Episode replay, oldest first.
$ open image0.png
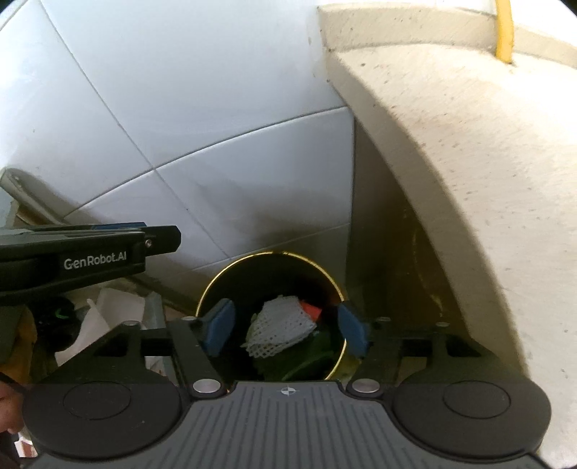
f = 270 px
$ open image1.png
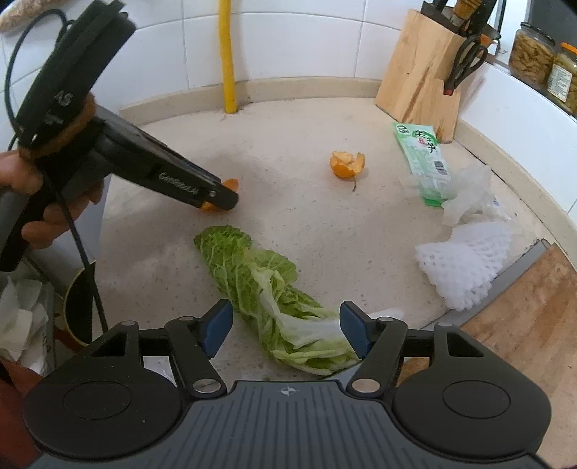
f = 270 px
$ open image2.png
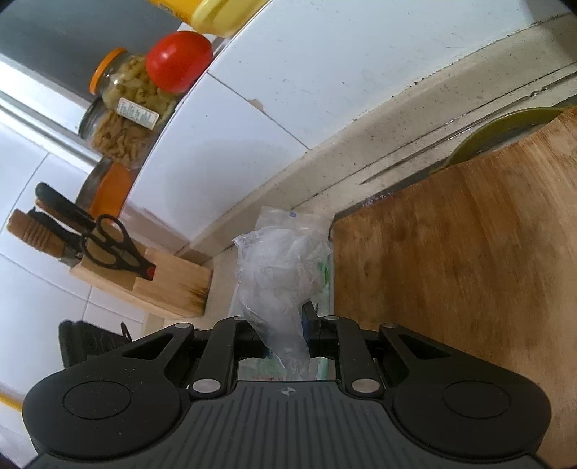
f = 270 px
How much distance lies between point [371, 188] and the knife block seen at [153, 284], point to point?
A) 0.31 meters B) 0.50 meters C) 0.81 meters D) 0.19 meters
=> A) 0.31 meters
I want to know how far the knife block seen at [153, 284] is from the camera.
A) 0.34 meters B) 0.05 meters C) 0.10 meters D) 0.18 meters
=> A) 0.34 meters
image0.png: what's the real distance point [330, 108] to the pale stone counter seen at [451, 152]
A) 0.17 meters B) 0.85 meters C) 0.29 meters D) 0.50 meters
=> A) 0.17 meters
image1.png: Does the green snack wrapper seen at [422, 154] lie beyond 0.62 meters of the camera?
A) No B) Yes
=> A) No
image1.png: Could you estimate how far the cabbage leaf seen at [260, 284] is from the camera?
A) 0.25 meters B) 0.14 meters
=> B) 0.14 meters
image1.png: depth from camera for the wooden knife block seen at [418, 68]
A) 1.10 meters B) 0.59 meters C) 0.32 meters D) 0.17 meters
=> C) 0.32 meters
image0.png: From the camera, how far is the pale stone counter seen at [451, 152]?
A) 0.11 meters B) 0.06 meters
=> A) 0.11 meters
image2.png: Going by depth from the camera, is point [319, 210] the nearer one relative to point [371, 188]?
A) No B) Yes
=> A) No
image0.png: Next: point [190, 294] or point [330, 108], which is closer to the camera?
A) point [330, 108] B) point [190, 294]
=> A) point [330, 108]
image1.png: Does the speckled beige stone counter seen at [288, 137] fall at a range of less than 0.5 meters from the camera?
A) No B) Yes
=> B) Yes
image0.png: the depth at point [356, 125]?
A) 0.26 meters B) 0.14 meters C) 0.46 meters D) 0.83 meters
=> A) 0.26 meters
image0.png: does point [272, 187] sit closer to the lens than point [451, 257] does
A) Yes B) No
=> B) No
